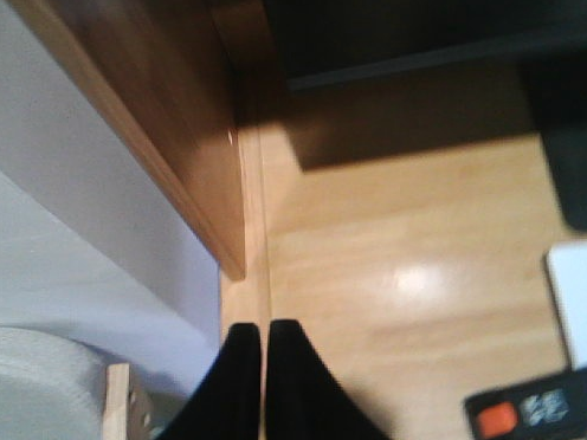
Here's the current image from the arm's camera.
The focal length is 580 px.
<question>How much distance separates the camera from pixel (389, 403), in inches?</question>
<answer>Approximately 16.3 in.</answer>
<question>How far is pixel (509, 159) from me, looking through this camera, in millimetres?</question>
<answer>Maybe 488 mm.</answer>
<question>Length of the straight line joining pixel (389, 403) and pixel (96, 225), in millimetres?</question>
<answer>I get 237 mm.</answer>
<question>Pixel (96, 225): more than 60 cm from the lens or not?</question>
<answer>no</answer>
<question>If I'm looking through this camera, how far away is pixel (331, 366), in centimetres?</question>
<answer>The camera is 43.4 cm from pixel (331, 366).</answer>
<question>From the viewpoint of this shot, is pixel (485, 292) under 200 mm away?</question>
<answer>no</answer>
